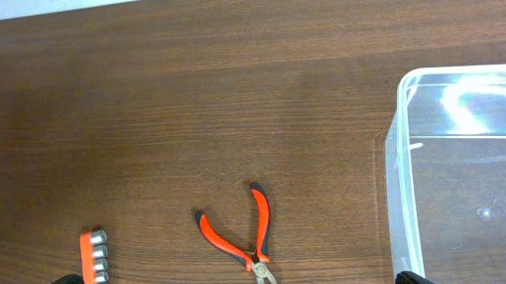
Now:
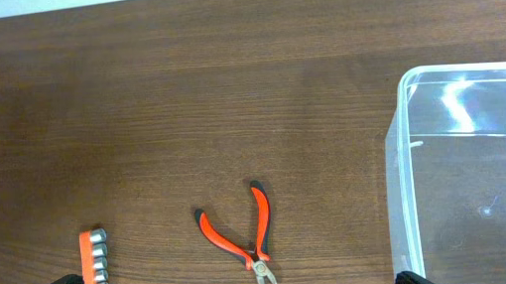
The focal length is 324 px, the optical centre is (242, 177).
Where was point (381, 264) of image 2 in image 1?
[381, 266]
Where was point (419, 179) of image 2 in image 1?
[418, 181]
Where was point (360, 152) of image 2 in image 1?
[360, 154]
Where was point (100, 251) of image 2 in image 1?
[101, 253]
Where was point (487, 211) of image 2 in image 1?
[487, 212]
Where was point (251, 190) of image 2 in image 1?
[251, 191]
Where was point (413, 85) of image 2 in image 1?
[413, 87]
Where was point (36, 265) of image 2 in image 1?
[36, 266]
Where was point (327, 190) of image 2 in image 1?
[327, 191]
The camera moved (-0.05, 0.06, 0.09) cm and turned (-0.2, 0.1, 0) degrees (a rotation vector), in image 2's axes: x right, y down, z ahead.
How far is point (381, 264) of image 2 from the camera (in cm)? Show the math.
In image 1: (381, 266)
Lens distortion: small
Corrected for the turn = (381, 266) rotated by (0.2, -0.1, 0) degrees = (380, 265)
Shift in x = 380 - 381 = -1 px, too small to triangulate
Depth ≈ 30.3 cm
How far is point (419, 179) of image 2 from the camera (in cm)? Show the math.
In image 1: (418, 181)
Lens distortion: small
Corrected for the turn = (418, 181) rotated by (0.2, -0.1, 0) degrees = (417, 180)
Shift in x = 417 - 419 = -2 px, too small to triangulate
Depth ≈ 32.4 cm
